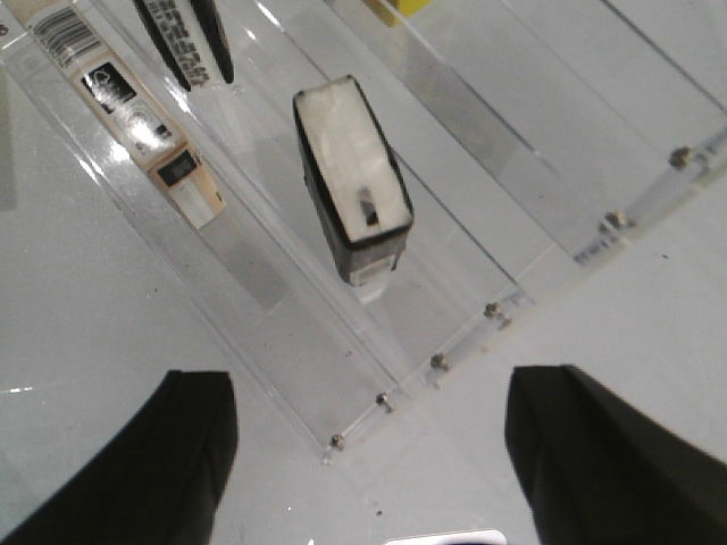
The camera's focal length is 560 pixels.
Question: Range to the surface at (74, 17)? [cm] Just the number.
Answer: 25.3

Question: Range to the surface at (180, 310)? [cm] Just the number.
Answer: 31.3

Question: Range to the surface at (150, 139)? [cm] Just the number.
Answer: 24.1

